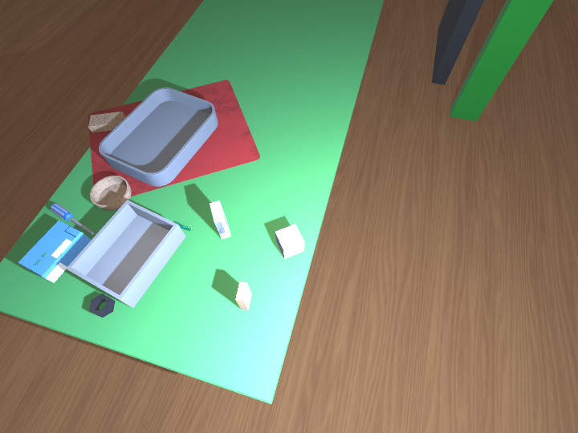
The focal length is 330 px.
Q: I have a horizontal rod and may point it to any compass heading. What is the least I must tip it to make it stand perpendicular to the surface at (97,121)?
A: 89°
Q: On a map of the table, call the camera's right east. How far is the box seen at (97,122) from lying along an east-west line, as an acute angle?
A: 9°
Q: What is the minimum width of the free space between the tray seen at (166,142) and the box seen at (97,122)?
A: 0.022 m
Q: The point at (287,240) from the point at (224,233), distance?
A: 0.123 m
